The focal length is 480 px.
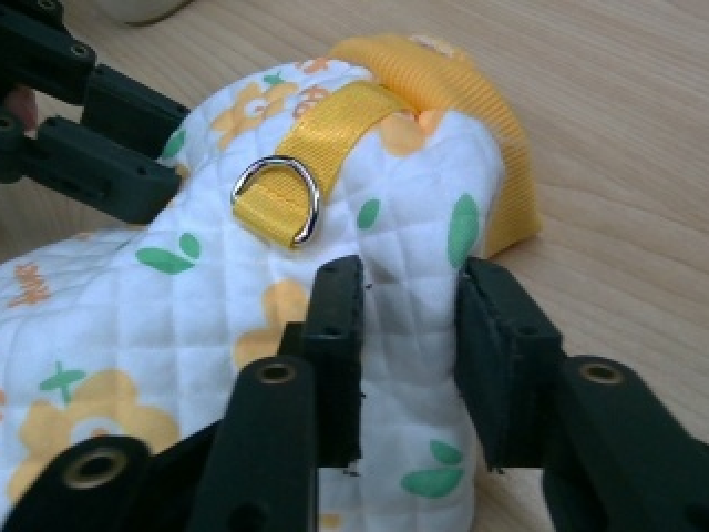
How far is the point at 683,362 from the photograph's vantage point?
0.125m

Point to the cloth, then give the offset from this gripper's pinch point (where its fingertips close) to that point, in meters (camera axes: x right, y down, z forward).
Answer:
(118, 322), offset (-0.062, 0.006, -0.009)

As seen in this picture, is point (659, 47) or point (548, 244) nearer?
point (548, 244)

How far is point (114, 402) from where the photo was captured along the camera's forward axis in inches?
3.49

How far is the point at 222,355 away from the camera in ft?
0.326

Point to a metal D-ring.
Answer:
(280, 200)

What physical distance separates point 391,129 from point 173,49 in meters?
0.207

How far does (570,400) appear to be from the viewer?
63mm

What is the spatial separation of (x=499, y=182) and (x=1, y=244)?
217 mm

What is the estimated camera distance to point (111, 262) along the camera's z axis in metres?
0.107

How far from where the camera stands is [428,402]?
9.7cm

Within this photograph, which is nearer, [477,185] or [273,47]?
[477,185]

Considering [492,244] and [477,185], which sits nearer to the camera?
[477,185]

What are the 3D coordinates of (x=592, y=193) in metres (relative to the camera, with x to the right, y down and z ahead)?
(0.079, -0.024, 0.157)

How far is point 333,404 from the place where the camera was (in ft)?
0.231

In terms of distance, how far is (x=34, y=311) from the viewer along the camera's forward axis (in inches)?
4.09

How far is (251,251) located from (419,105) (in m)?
0.055

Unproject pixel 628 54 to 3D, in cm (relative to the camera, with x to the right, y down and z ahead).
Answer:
(10.7, -8.2, 18.4)
